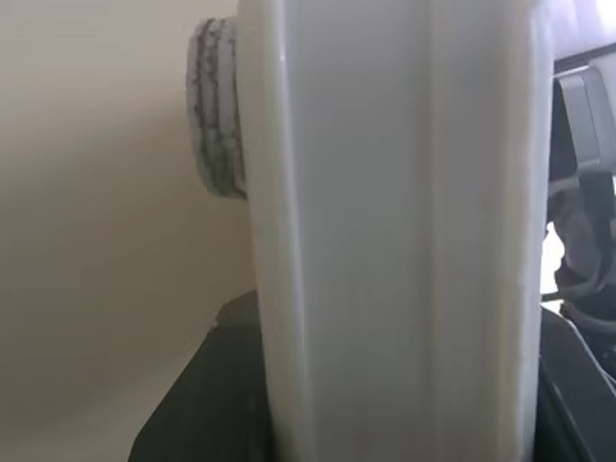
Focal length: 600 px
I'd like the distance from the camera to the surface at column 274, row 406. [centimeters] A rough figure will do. 6cm
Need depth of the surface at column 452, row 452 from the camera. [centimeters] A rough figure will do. 6cm
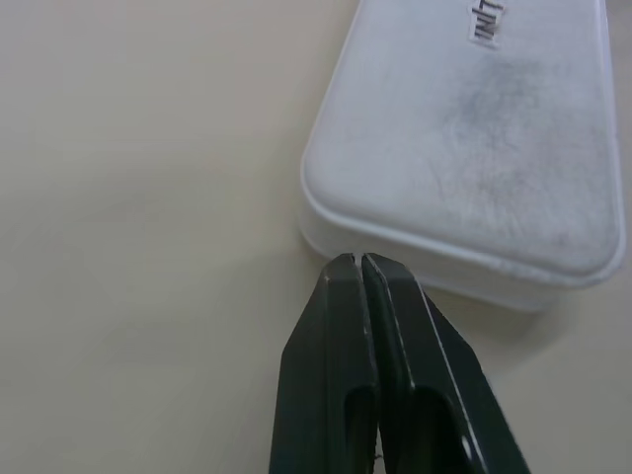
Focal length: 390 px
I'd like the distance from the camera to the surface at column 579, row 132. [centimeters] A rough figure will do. 11cm
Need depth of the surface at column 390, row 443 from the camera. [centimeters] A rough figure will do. 6cm
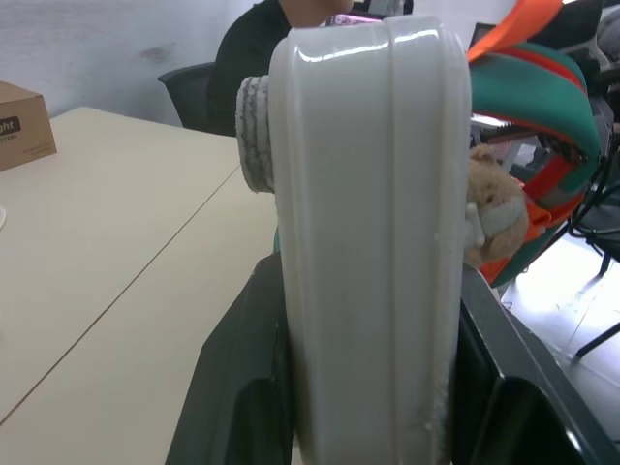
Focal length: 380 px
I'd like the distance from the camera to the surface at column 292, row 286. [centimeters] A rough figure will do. 6cm
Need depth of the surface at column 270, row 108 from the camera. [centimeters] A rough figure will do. 6cm
